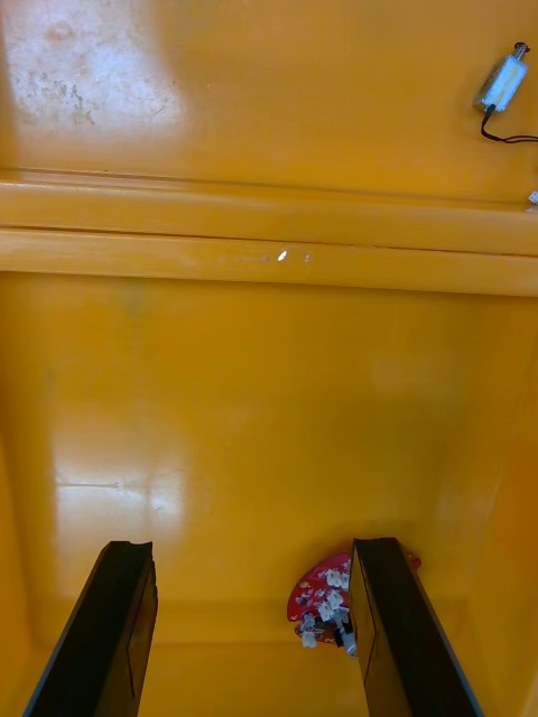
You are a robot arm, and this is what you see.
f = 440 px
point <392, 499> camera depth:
11 inches
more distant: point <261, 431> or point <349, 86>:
point <261, 431>
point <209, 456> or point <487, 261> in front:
point <487, 261>
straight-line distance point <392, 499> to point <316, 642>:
5 inches
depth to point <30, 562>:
11 inches
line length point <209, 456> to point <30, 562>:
5 inches
